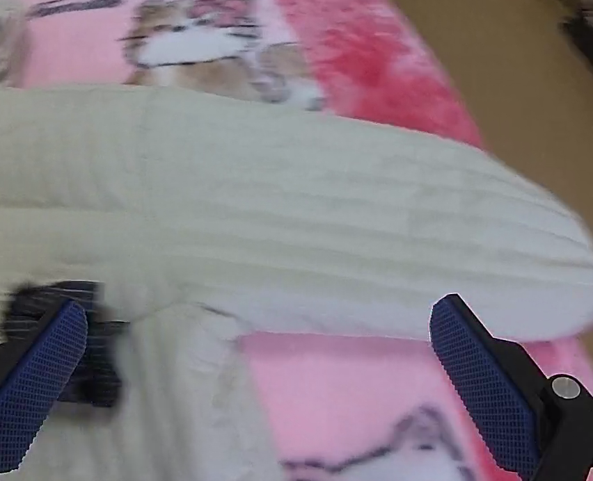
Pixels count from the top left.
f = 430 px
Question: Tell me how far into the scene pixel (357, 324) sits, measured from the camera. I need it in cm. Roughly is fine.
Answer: Roughly 25 centimeters from the viewpoint.

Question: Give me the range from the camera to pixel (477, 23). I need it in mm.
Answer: It's about 1200 millimeters away.

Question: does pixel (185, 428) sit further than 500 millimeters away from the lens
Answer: no

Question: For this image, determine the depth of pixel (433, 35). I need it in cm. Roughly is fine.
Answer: 117 centimeters or so.

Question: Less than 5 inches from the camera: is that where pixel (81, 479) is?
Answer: no

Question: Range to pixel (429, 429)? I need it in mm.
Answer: About 259 millimeters.

